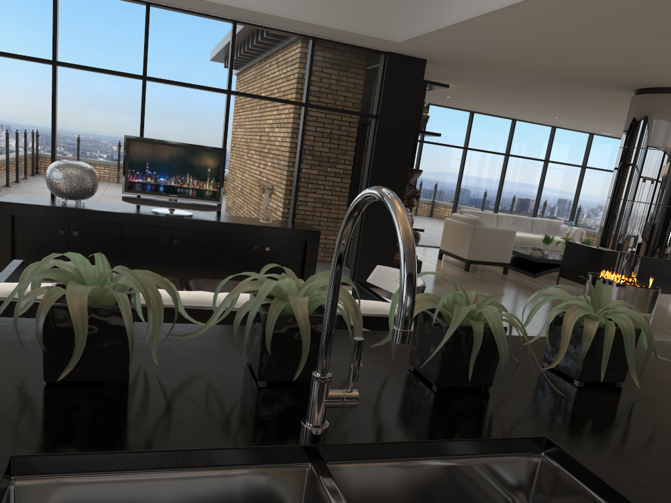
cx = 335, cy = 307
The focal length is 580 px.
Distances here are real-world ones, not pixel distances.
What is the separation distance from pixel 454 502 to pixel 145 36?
600 cm

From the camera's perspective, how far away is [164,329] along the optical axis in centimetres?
138

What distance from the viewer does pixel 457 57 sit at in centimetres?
633

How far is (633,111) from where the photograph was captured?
6.71 m

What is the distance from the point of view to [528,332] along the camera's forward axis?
615 centimetres

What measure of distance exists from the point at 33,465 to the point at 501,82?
7.89 meters

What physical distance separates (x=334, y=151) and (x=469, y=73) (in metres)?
2.06

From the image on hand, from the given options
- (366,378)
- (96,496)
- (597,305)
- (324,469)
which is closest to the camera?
(96,496)

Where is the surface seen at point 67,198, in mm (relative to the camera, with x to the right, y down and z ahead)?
(-2536, -1025, 5480)

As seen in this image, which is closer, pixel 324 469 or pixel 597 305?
pixel 324 469

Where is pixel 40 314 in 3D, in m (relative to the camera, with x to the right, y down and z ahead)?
(-0.47, 0.01, 0.93)

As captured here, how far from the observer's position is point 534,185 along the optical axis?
12291 millimetres

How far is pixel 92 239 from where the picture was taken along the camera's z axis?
5.54 metres

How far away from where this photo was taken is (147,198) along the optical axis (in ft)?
19.0

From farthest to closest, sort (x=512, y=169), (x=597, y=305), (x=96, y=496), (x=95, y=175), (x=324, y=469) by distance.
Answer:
(x=512, y=169), (x=95, y=175), (x=597, y=305), (x=324, y=469), (x=96, y=496)

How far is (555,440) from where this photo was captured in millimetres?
1069

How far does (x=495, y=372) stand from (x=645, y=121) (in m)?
6.43

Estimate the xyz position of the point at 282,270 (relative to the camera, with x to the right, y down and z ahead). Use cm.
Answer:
(-57, -39, 621)

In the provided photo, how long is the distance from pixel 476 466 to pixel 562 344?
1.41 ft

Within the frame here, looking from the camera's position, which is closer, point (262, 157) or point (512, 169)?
point (262, 157)

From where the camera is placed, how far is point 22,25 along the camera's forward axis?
5.48m

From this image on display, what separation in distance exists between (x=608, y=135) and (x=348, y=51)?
322 inches
